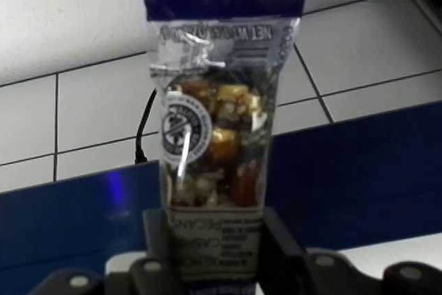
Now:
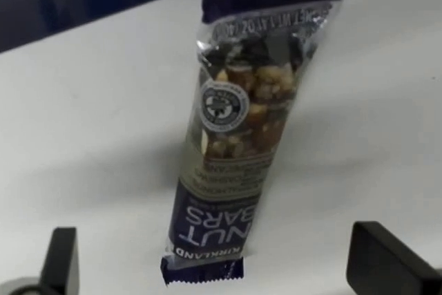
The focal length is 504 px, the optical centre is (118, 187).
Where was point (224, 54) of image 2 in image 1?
moved
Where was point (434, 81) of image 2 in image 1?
out of view
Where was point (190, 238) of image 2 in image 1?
out of view
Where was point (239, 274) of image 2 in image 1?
out of view
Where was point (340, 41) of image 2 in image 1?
out of view
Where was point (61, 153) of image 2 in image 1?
out of view
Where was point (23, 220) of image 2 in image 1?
out of view
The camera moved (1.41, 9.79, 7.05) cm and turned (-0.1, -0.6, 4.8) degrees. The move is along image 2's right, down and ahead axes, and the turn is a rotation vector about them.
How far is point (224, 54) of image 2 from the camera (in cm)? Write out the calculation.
In image 1: it moved, so can't triangulate
Estimated depth: about 15.9 cm
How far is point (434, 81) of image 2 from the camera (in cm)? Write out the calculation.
In image 1: out of view, so can't triangulate
Estimated depth: about 19.1 cm
